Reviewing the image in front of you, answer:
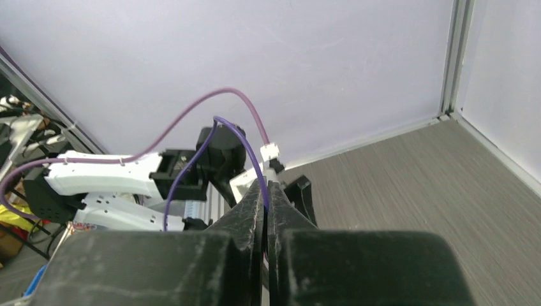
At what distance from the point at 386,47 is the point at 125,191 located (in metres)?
0.676

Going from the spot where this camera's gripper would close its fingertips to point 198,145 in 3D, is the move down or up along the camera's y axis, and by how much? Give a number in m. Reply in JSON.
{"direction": "up", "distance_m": 0.029}

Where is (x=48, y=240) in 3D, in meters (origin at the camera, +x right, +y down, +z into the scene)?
(-1.513, 0.586, 1.843)

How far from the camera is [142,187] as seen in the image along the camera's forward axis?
16.83 inches

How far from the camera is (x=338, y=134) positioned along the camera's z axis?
2.869 feet

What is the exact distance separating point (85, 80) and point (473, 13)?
937 millimetres

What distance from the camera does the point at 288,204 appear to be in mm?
105

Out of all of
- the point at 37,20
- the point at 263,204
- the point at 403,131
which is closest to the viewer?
the point at 263,204

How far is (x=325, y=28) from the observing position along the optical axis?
652 mm

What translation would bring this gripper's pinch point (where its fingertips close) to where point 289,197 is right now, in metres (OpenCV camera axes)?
(0.029, 0.046, 0.249)

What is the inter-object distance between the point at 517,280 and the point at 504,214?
13.8 centimetres

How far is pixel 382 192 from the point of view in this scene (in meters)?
0.687

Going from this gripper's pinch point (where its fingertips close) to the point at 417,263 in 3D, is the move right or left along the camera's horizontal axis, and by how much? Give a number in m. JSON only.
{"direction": "right", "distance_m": 0.020}

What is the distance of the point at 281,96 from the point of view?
75.9cm

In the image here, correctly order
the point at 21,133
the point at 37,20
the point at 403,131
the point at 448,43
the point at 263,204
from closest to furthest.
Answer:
the point at 263,204 < the point at 37,20 < the point at 21,133 < the point at 448,43 < the point at 403,131

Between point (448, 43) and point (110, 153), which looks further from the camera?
point (110, 153)

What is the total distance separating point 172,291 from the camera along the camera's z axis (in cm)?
3.0

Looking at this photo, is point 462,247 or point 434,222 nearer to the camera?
point 462,247

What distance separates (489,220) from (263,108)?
58.3 centimetres

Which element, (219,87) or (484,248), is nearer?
(484,248)

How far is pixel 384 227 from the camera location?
0.623 metres

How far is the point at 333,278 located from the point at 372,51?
770 mm

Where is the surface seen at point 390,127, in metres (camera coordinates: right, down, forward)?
(0.380, -0.084, 0.881)

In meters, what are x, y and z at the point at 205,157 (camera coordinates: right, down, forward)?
(-0.096, 0.005, 0.397)

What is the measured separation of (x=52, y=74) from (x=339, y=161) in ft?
2.495

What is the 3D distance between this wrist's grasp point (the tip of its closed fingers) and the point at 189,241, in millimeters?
116

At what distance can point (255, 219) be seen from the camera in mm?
90
